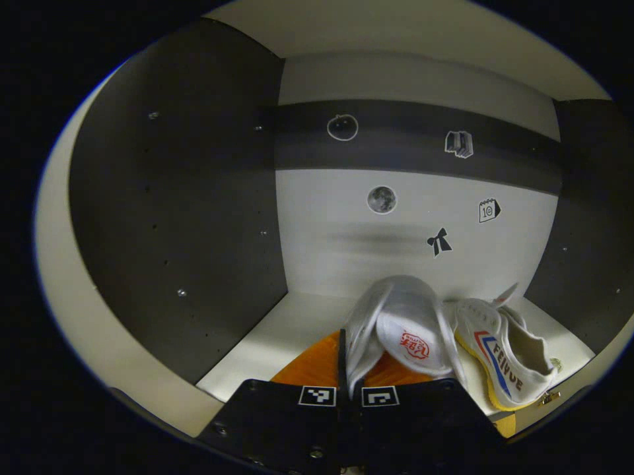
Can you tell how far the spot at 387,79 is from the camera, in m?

~0.169 metres.

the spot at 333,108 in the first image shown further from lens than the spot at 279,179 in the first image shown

No.

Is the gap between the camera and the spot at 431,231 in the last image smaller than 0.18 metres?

No.

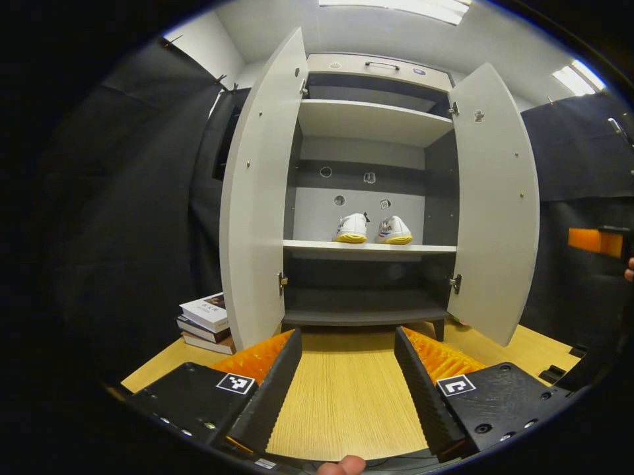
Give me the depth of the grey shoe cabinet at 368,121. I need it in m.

~0.542 metres.

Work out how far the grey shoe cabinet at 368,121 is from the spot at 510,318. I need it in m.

~0.699 metres.

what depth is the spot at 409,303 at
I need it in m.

~0.604 metres.

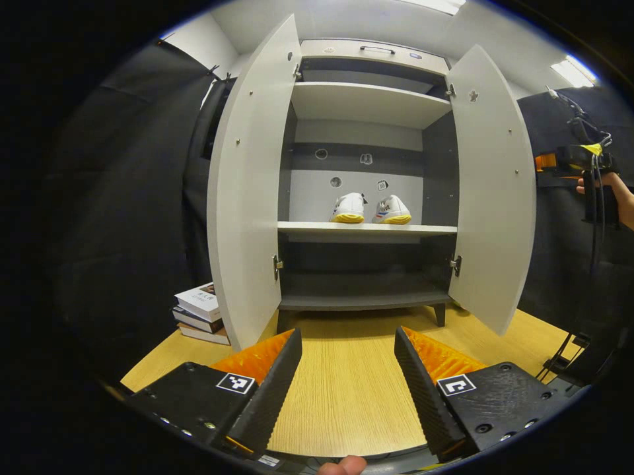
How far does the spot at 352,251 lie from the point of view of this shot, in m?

~0.722 metres.

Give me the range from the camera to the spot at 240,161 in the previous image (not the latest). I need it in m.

~0.262 metres.

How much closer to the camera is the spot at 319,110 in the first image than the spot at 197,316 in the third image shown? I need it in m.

0.298 metres.

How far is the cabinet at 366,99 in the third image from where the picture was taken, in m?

~0.475 metres.

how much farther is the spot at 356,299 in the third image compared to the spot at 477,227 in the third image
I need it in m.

~0.163 metres.

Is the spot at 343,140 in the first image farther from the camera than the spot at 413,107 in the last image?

No.

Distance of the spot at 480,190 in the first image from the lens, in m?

~0.192 metres.

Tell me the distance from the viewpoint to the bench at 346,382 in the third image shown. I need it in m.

~0.364 metres.

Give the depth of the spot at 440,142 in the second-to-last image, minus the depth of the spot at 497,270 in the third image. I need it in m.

0.256 metres.

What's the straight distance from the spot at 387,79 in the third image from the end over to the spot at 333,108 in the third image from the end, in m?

~0.078 metres.

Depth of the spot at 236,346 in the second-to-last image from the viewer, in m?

~0.285 metres.

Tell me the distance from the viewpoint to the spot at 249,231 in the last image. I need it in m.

~0.354 metres.

